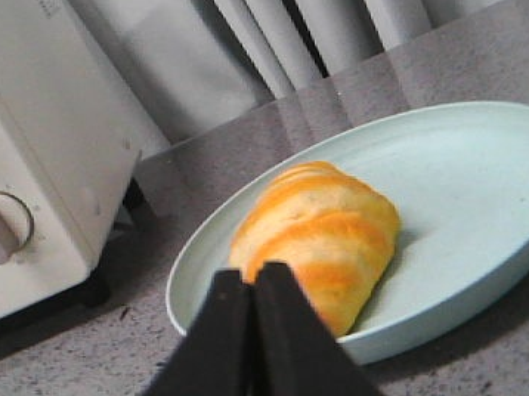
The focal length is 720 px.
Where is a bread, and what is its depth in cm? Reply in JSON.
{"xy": [318, 246], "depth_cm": 30.0}
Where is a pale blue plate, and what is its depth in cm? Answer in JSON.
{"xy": [488, 183], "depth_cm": 35.0}
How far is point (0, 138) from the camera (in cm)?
38.3
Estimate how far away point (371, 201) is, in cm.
31.9
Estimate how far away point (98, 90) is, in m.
0.540
